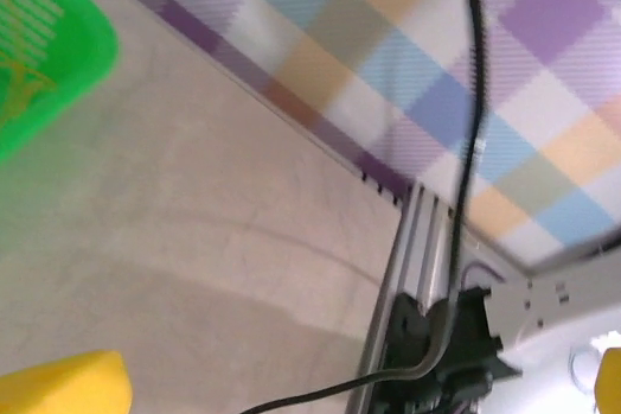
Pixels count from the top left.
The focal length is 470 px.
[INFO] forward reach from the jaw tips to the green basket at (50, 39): 353 mm
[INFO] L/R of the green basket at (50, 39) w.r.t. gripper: left
